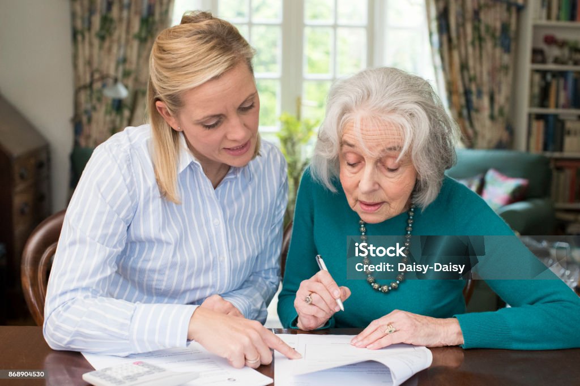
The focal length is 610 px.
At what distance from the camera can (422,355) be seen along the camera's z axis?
44.3 inches

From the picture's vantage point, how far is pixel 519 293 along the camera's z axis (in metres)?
1.36

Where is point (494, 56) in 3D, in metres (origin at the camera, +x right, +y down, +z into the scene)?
(1.68, -1.12, 5.04)

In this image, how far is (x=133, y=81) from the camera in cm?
472

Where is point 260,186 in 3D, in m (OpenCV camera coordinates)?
(-0.08, -0.02, 1.61)

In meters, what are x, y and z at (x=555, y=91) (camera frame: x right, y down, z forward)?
(2.17, -0.83, 5.01)

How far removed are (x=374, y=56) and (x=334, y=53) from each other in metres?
0.34

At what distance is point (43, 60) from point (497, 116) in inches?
143

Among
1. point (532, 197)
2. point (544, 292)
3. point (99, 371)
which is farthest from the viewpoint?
point (532, 197)

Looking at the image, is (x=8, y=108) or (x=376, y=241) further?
(x=8, y=108)

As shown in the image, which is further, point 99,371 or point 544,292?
point 544,292

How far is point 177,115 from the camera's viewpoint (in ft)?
4.64

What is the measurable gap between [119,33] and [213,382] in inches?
162

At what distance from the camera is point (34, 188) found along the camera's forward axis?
4238 mm

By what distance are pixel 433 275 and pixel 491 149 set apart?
3.89 m

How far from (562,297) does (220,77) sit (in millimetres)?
870

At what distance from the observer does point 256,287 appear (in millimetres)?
1568

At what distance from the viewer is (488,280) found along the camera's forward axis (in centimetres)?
142

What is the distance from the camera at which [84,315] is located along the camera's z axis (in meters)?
1.17

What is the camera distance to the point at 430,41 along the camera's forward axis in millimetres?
4961

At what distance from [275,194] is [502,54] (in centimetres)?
400

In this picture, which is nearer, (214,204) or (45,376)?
(45,376)

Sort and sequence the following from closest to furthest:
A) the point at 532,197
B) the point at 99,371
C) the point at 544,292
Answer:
the point at 99,371 < the point at 544,292 < the point at 532,197
